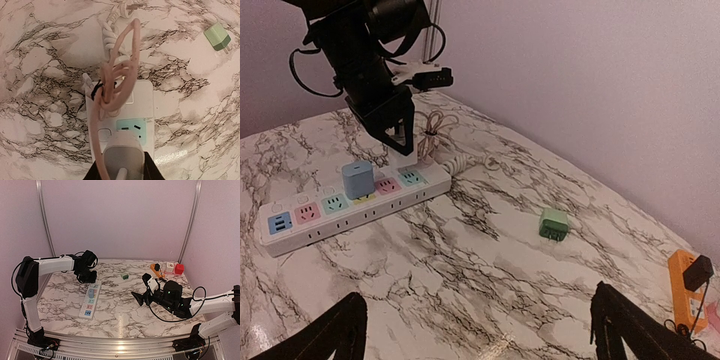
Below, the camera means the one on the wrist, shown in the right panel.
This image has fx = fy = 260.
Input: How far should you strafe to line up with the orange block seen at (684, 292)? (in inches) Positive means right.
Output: 12.8
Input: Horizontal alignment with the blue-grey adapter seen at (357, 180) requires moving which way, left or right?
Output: left
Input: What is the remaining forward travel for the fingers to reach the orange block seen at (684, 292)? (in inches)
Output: 4.3
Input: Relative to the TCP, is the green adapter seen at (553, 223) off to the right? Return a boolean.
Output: true
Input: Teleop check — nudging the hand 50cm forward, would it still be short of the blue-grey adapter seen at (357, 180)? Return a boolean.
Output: false
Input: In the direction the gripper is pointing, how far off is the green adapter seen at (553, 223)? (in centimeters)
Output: 24.1
